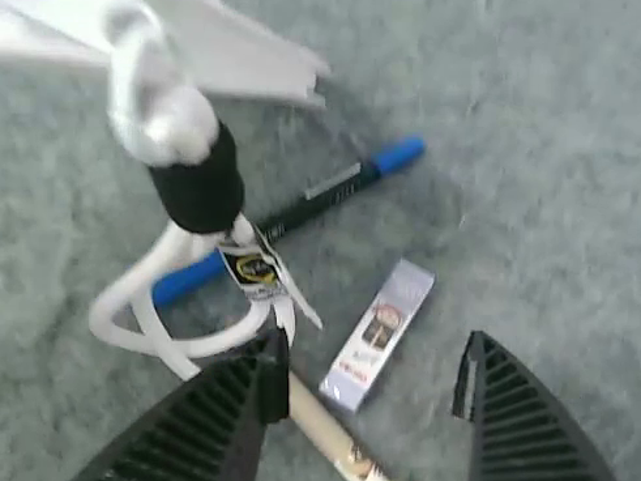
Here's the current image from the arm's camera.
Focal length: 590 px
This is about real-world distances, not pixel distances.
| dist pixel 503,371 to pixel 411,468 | 12 cm |
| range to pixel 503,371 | 11 cm |
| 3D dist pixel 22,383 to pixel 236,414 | 16 cm |
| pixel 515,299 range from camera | 25 cm |
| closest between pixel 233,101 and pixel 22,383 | pixel 22,383 |
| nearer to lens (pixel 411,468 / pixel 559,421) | pixel 559,421 |
